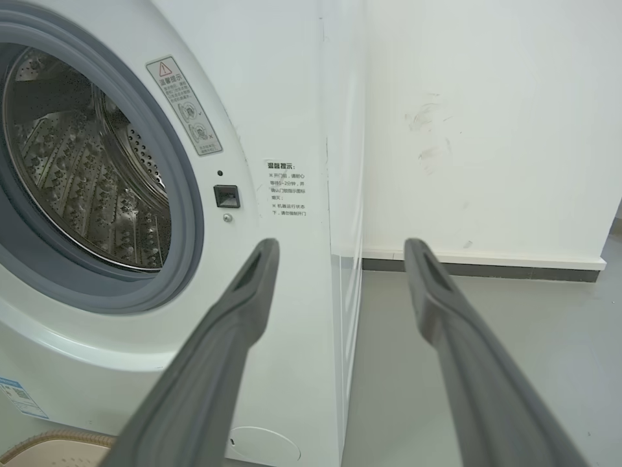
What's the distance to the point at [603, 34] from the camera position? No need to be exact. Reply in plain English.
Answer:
The distance from the camera to the point at [603, 34] is 24 inches.
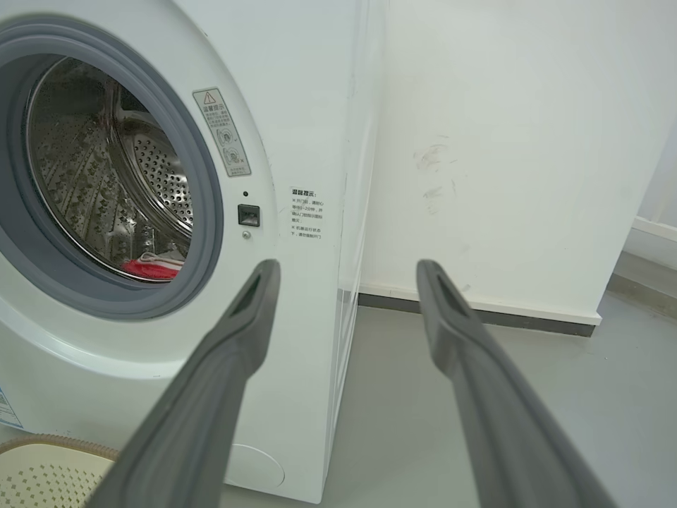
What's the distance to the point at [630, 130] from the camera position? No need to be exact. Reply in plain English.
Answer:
The distance from the camera to the point at [630, 130] is 31 inches.
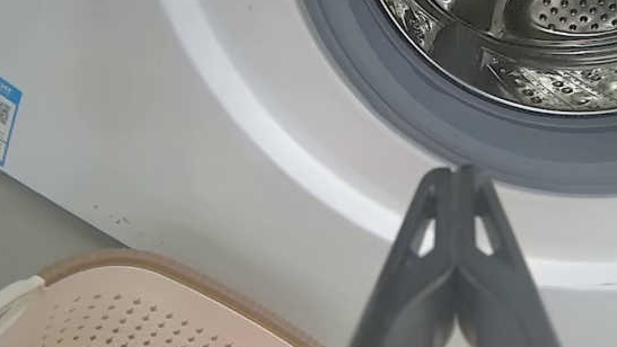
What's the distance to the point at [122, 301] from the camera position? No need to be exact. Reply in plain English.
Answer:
The distance from the camera to the point at [122, 301] is 18 inches.
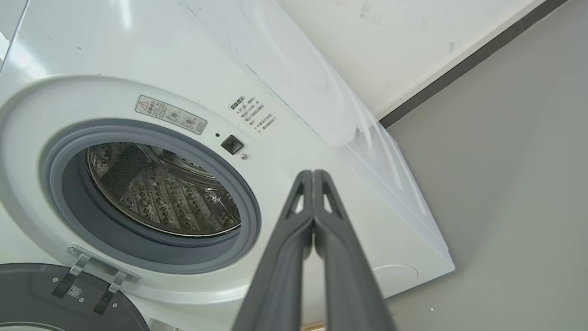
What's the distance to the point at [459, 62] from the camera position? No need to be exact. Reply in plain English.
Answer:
The distance from the camera to the point at [459, 62] is 33 inches.
